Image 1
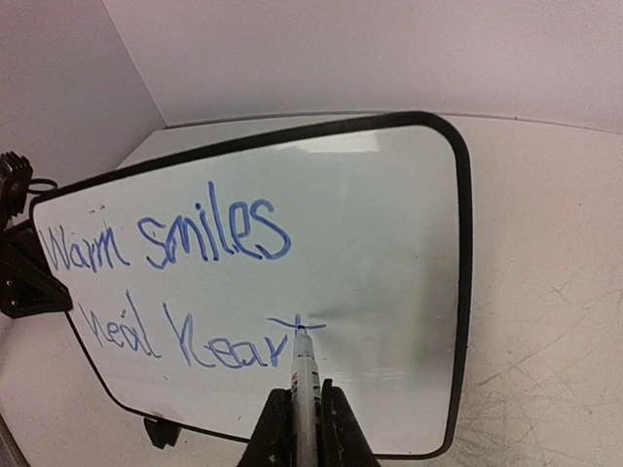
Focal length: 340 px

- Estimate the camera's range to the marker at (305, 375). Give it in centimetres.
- Roughly 10.6 cm
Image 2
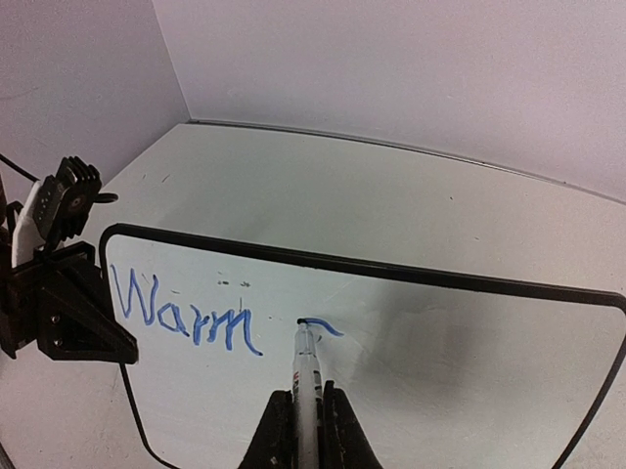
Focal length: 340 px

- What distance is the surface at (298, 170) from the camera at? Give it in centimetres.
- Roughly 53.8 cm
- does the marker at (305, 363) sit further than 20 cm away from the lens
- No
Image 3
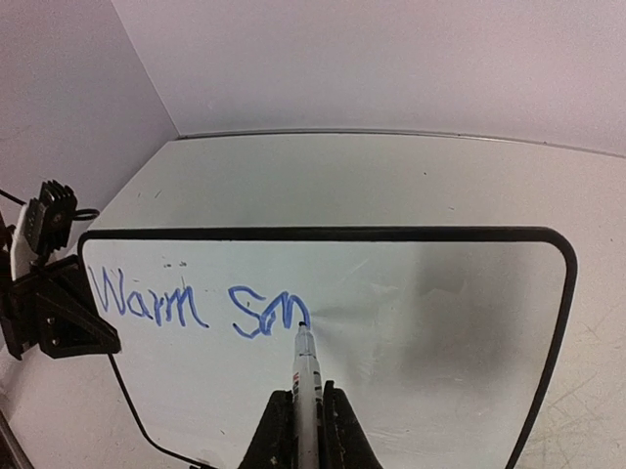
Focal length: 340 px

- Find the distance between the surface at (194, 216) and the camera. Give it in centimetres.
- Roughly 53.1 cm
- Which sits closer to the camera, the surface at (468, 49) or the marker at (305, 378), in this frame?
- The marker at (305, 378)
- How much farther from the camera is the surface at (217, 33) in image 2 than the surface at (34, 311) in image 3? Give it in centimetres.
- 37.8 cm
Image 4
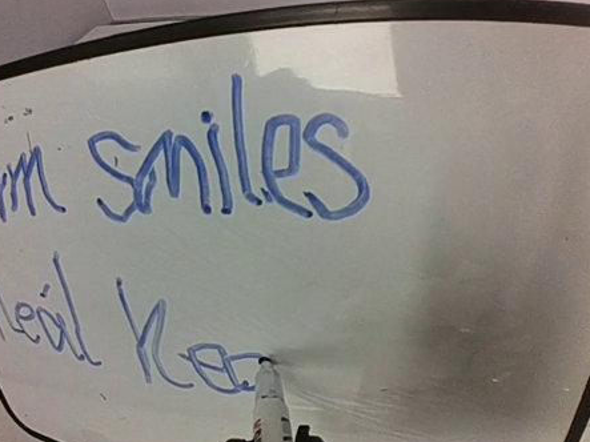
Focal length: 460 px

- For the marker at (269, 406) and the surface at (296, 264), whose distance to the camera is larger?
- The surface at (296, 264)
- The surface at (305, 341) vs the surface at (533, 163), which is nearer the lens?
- The surface at (533, 163)
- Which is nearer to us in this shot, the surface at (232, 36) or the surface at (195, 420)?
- The surface at (232, 36)
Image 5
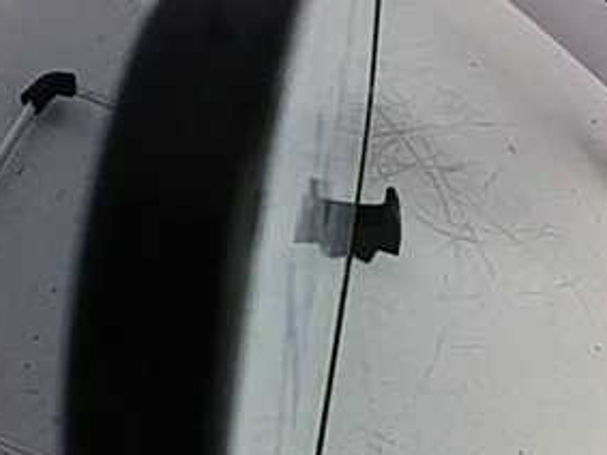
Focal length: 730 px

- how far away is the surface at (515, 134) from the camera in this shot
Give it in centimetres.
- Roughly 48.9 cm
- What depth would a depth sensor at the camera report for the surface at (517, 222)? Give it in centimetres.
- Roughly 42.6 cm
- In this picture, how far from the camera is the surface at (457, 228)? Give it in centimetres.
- Roughly 39.0 cm
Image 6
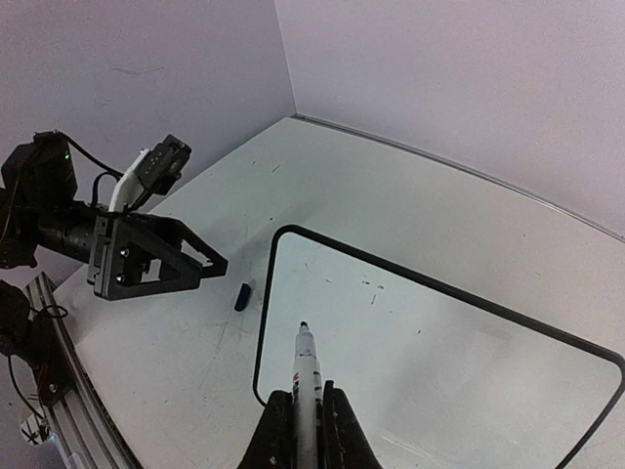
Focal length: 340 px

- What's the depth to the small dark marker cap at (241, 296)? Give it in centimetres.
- Roughly 47.1 cm
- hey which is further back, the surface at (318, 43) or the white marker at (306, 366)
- The surface at (318, 43)
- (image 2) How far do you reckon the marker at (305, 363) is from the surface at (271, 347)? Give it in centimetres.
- Roughly 5.3 cm
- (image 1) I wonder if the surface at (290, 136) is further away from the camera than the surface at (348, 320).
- No
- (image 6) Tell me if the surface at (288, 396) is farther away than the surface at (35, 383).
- No
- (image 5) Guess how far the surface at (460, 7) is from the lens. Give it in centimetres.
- Roughly 56.9 cm
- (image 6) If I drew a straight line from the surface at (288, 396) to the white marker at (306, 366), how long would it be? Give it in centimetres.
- Roughly 1.7 cm
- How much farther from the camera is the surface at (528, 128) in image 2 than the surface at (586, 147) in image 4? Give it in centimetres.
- 33.7 cm
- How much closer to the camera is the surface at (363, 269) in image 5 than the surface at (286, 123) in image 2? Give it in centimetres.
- 34.4 cm
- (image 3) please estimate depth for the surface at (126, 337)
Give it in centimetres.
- Roughly 21.0 cm
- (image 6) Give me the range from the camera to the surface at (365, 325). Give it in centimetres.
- Roughly 24.8 cm
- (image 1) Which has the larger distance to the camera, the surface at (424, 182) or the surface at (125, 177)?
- The surface at (125, 177)
